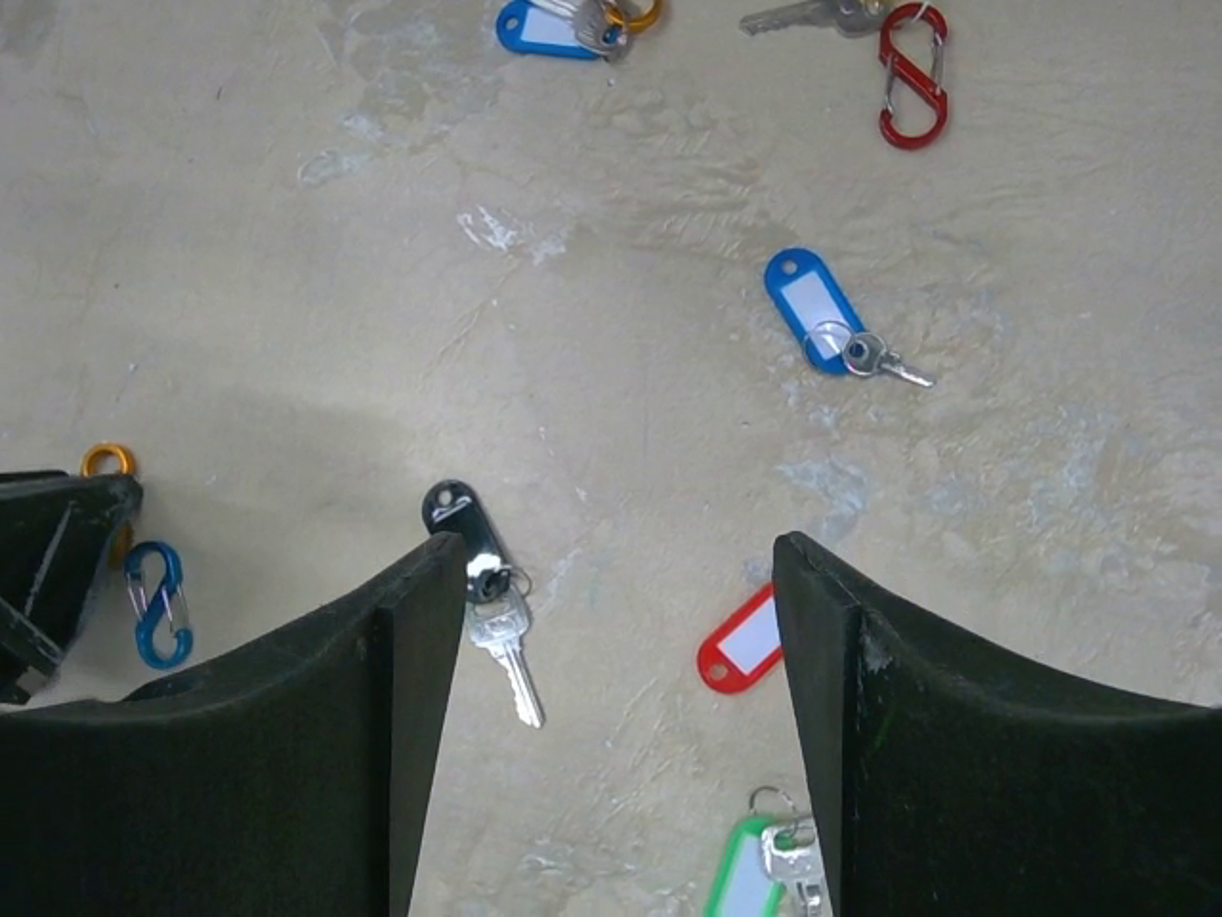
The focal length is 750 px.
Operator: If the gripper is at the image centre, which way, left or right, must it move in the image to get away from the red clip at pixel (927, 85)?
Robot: left
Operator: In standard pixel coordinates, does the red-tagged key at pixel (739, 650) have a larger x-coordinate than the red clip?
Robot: no
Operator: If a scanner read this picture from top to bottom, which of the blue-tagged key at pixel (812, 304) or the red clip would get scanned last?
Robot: the blue-tagged key
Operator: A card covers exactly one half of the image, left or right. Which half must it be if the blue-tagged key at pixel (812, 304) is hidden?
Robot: right
